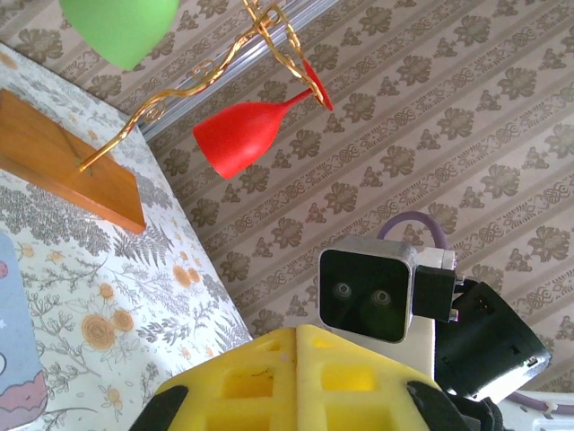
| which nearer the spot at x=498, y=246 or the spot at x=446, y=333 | The spot at x=446, y=333 |
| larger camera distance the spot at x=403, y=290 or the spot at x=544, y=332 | The spot at x=544, y=332 |
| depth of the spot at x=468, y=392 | 20.4 cm |
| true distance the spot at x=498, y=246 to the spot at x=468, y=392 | 52.7 cm |
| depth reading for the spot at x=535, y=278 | 62.6 cm |
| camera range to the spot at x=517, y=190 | 65.0 cm |
